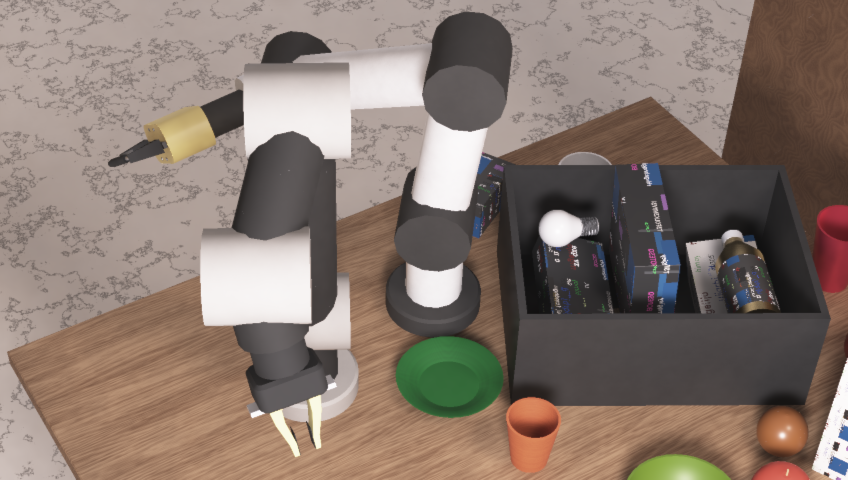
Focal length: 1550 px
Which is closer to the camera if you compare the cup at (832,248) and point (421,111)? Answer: cup at (832,248)
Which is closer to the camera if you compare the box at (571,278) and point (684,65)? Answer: box at (571,278)
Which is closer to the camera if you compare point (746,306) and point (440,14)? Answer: point (746,306)
